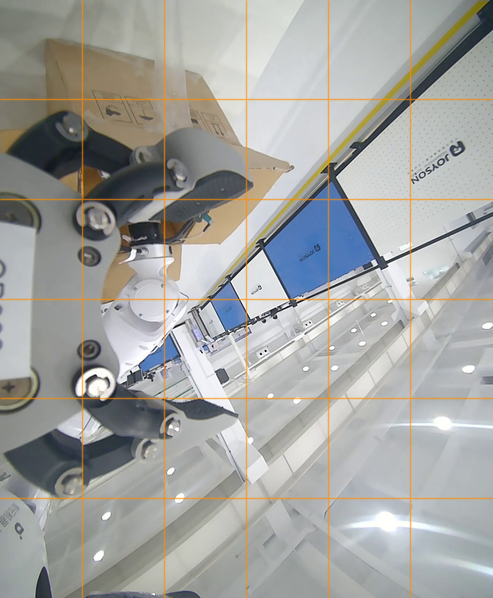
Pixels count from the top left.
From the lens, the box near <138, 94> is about 0.27m away.
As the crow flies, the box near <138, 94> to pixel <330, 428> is 7.16m.
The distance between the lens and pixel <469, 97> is 1.31m.
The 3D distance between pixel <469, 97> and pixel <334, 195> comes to 1.17m.
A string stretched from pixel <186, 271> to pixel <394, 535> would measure 5.62m.
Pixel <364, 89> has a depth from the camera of 1.38m.
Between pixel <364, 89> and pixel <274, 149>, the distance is 0.68m.
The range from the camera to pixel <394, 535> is 3.40m.
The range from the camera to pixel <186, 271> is 3.12m.
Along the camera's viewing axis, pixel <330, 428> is 5.93m out.
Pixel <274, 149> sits 1.56m from the camera.
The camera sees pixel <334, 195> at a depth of 2.28m.
